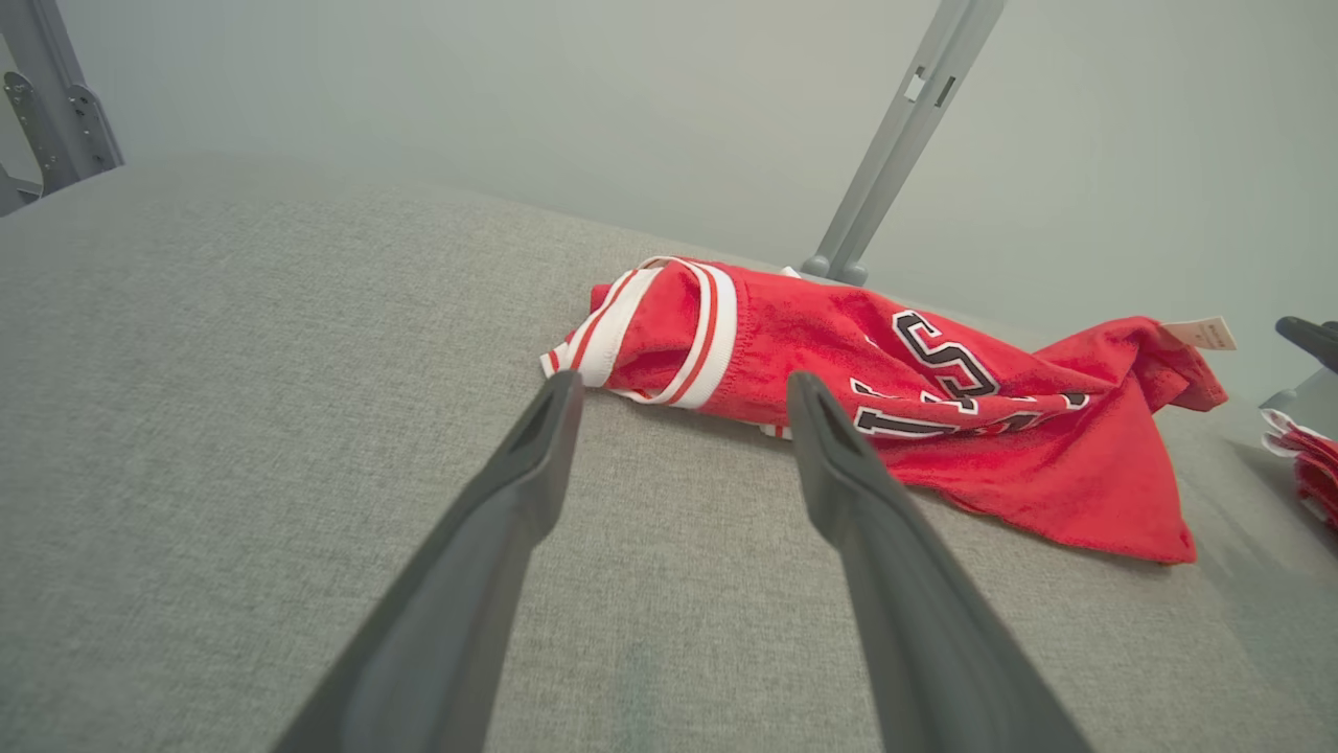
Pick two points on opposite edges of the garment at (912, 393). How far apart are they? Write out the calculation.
Actual span ≈ 28.9 cm
Edges: (578, 328), (1163, 442)
Apparent span = √((1163 - 578)² + (442 - 328)²) = 596 px
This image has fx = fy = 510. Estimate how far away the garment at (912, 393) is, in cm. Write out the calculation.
Distance = focal length × actual span / apparent span = 510 × 28.9 / 596 = 24.7 cm
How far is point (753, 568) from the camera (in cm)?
19.7
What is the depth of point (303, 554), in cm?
16.0
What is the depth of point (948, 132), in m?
0.53
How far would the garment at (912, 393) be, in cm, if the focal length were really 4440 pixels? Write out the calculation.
Distance = focal length × actual span / apparent span = 4440 × 28.9 / 596 = 215.3 cm
